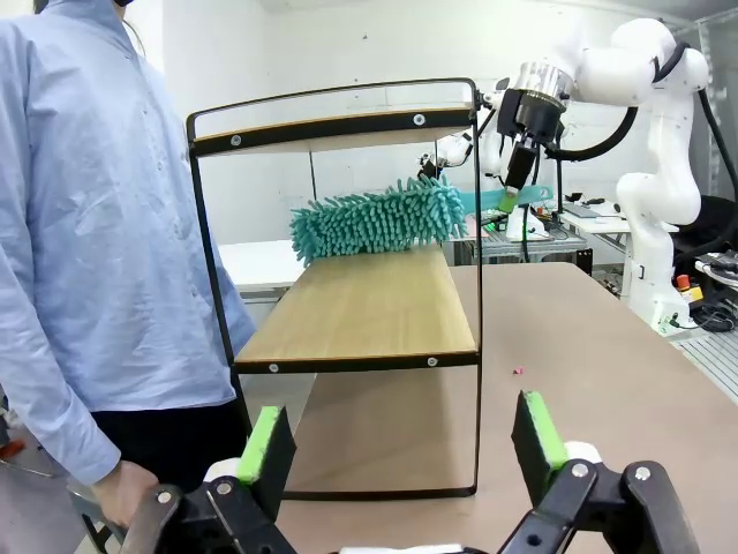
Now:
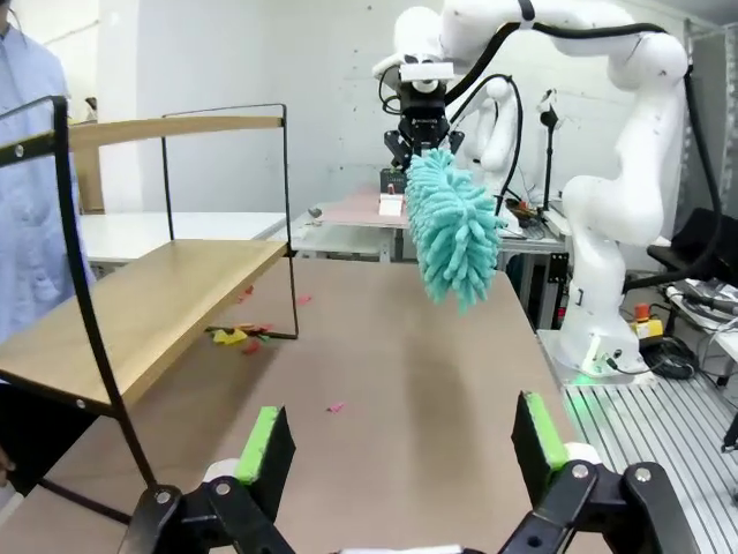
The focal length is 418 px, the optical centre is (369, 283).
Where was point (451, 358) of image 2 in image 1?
[575, 326]
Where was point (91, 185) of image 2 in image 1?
hidden
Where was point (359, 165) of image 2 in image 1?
[369, 191]
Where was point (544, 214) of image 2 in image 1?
[560, 217]
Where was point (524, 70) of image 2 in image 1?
hidden
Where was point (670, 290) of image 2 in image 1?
[698, 263]
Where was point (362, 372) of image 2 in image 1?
[517, 345]
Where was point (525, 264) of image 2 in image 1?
hidden
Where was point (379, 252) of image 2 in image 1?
hidden
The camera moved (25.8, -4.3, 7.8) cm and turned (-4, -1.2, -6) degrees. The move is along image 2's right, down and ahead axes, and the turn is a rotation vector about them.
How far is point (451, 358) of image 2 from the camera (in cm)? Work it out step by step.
Same point in image 1: (575, 326)
Lens distortion: too large to triangulate
Depth by eye ≈ 61.2 cm
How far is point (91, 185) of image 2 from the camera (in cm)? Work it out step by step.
Same point in image 1: hidden, so can't triangulate
Depth by eye ≈ 189.4 cm
